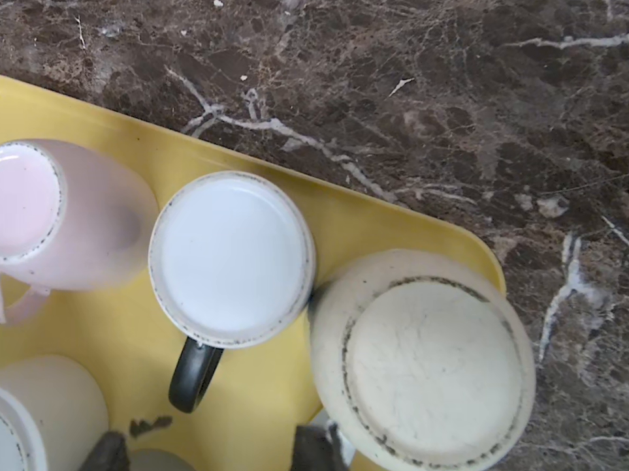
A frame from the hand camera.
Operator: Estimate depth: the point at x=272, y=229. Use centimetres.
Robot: Approximately 17.9 cm.
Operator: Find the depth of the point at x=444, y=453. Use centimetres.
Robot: Approximately 18.6 cm.
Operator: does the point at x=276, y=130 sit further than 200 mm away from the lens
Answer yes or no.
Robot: Yes.
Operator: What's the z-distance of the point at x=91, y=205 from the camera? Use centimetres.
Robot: Approximately 19.0 cm.
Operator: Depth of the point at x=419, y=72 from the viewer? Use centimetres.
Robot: Approximately 30.1 cm.
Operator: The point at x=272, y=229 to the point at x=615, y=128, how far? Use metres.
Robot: Approximately 0.236 m.
